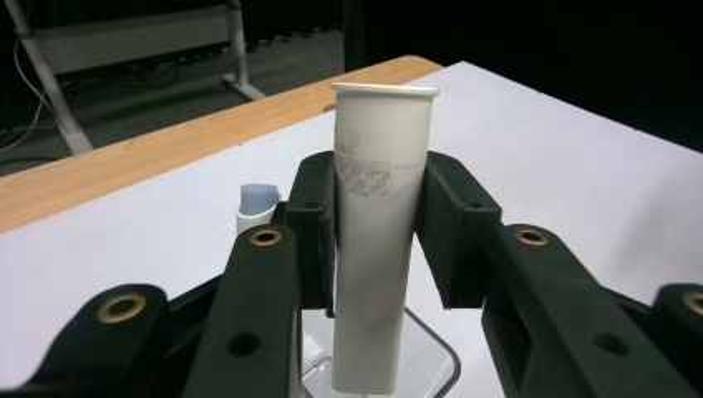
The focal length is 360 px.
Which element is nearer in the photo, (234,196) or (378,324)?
(378,324)

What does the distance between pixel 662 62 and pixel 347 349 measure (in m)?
0.856

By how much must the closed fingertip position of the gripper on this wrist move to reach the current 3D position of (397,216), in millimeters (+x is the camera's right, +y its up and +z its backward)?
(7, -9, 14)

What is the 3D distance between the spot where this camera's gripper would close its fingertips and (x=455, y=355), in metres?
0.063

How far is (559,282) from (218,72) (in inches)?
86.75

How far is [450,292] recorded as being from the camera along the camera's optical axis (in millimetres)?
83

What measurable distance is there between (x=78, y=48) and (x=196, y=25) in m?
0.451

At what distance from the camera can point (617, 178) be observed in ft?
1.173

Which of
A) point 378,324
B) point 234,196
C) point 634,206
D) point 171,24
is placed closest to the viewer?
point 378,324

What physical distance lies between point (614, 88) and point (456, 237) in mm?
875

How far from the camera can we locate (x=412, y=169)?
0.091m

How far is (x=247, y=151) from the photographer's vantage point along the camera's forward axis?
1.111 ft

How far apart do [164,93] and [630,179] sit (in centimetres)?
191.3

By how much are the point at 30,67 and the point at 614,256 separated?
1.812 meters

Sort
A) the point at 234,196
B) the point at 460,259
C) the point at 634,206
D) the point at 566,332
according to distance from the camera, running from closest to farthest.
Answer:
the point at 566,332
the point at 460,259
the point at 234,196
the point at 634,206

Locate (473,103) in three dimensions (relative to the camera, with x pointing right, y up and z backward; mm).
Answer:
(155, 122, -457)

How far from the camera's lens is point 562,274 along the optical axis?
0.063 meters

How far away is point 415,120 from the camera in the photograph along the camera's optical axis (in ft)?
0.288

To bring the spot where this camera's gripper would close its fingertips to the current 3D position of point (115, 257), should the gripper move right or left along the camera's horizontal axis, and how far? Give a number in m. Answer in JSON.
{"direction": "left", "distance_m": 0.162}

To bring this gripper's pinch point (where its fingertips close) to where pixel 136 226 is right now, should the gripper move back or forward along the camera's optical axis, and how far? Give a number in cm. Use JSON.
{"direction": "forward", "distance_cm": 15.2}

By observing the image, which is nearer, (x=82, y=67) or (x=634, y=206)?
(x=634, y=206)

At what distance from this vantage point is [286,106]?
0.448 meters

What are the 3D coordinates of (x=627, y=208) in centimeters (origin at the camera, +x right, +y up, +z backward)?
(25.0, -0.8, -32.4)

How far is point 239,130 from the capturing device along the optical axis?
15.72 inches

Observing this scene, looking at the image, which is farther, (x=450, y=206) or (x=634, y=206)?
(x=634, y=206)

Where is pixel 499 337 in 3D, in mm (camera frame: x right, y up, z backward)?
(30, -28, -73)

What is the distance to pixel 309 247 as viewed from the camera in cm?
7.8
